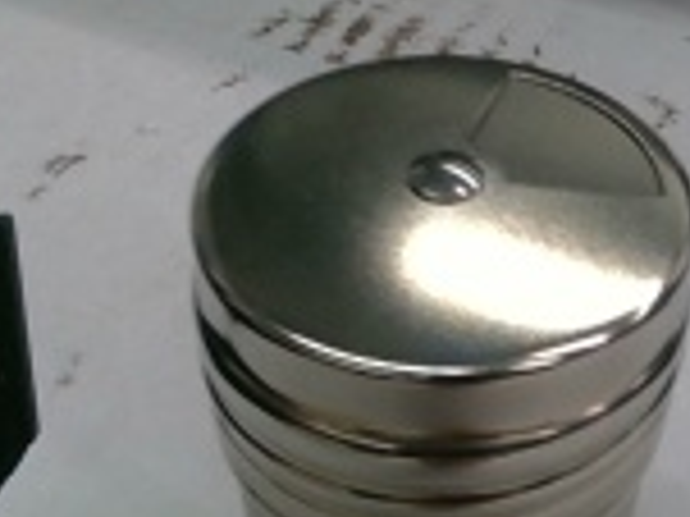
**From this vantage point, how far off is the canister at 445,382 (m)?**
0.068 m

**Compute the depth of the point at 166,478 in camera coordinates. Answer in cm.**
15.6 cm

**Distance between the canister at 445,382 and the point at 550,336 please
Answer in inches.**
0.3 in

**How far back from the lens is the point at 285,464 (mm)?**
79 mm

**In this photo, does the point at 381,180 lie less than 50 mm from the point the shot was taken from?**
no

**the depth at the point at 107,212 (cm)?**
20.2 cm

